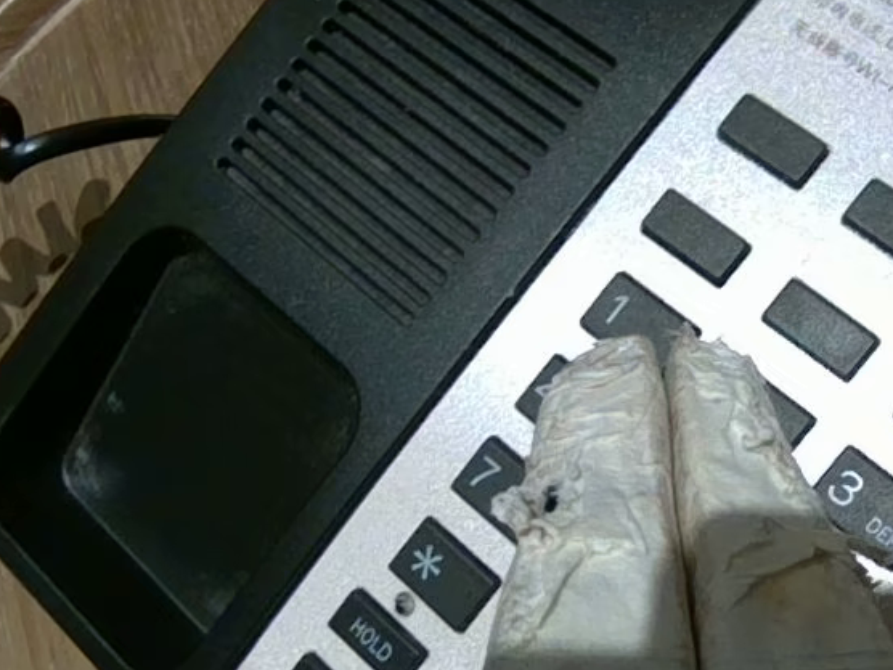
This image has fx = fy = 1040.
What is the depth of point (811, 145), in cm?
14.3
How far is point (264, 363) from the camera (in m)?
0.17
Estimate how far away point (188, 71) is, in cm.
22.7
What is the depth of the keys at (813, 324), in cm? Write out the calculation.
Real span ≈ 1.5 cm
Edges: (775, 297), (863, 361)
Span in the image = sqrt((863 - 775)^2 + (361 - 297)^2) = 109 px
Depth = focal length * real span / span in the image = 1040 * 1.5 / 109 = 14.3 cm
